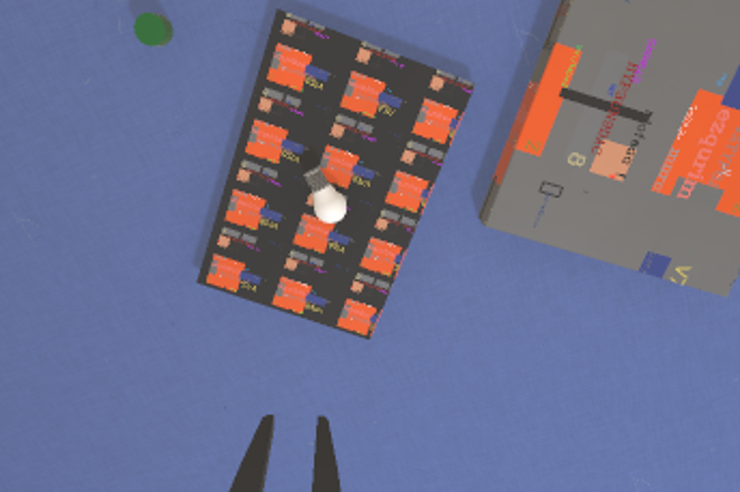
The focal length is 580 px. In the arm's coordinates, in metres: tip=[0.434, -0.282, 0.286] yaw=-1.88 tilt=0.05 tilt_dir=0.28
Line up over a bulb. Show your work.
Bulb: at (325, 198)
Going straight down, the gripper lands at: (340, 173)
Offset right in the picture: about -0.009 m
Offset up in the picture: about -0.013 m
Picture right, in the arm's axes = (cos(yaw), sin(yaw)) = (cos(-1.88), sin(-1.88)) = (-0.304, -0.953)
Picture up, in the arm's axes = (-sin(yaw), cos(yaw)) = (0.953, -0.304)
Move = offset right * picture right + offset up * picture up = -0.009 * (-0.304, -0.953) + (-0.013) * (0.953, -0.304) = (-0.010, 0.013) m
Goal = tip + move = (0.434, -0.282) + (-0.010, 0.013) = (0.424, -0.269) m
Distance to move = sqrt((-0.010)^2 + 0.013^2) = 0.016 m
Lined up already (within 0.02 m)? 0.016 < 0.02, so yes
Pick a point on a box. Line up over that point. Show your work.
Box: at (676, 95)
Going straight down, the gripper lands at: (340, 173)
Offset right in the picture: about 0.222 m
Offset up in the picture: about 0.061 m
Picture right, in the arm's axes = (cos(yaw), sin(yaw)) = (cos(-1.88), sin(-1.88)) = (-0.304, -0.953)
Picture up, in the arm's axes = (-sin(yaw), cos(yaw)) = (0.953, -0.304)
Move = offset right * picture right + offset up * picture up = 0.222 * (-0.304, -0.953) + 0.061 * (0.953, -0.304) = (-0.009, -0.230) m
Goal = tip + move = (0.434, -0.282) + (-0.009, -0.230) = (0.425, -0.512) m
Distance to move = sqrt((-0.009)^2 + (-0.230)^2) = 0.230 m
Lined up already (within 0.02 m)? 0.230 >= 0.02, so no
